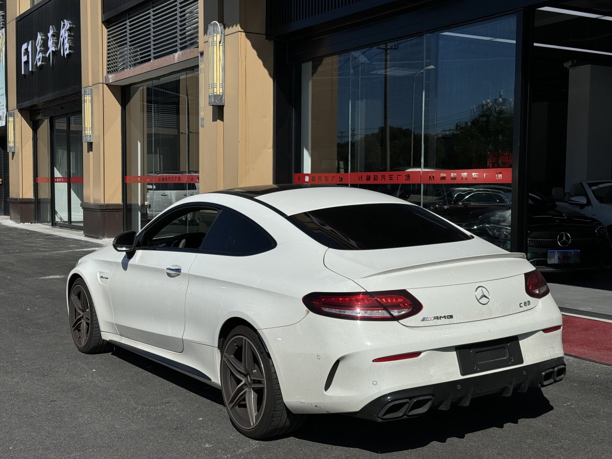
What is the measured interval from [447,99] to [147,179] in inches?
390

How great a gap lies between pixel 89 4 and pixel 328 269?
684 inches

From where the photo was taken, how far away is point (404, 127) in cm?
1086

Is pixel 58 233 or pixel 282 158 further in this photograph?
pixel 58 233

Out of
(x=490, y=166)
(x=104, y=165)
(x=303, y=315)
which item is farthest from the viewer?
(x=104, y=165)

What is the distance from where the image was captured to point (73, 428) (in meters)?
4.55

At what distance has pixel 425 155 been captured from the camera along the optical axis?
10.5 m

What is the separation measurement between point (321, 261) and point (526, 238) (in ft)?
19.6

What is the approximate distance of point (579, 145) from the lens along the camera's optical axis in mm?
20688

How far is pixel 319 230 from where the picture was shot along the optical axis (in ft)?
14.5

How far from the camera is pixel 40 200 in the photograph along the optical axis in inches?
1009

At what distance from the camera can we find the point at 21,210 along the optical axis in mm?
25875

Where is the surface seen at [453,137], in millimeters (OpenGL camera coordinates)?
(2043, 1274, -10055)

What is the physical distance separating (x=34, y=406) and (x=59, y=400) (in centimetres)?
18

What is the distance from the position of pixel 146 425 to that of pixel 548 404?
2.69m

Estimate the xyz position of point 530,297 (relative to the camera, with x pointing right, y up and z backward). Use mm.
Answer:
(1296, -390, -4191)

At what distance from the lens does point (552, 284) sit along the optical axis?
414 inches

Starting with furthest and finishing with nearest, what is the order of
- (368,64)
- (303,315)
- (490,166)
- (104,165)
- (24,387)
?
1. (104,165)
2. (368,64)
3. (490,166)
4. (24,387)
5. (303,315)

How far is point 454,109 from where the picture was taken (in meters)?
10.1

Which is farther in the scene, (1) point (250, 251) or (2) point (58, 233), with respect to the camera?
(2) point (58, 233)

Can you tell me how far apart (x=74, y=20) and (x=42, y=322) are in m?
15.0

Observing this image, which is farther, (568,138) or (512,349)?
(568,138)

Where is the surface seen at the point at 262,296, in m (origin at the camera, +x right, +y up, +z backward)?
(-0.25, -0.38, -4.16)
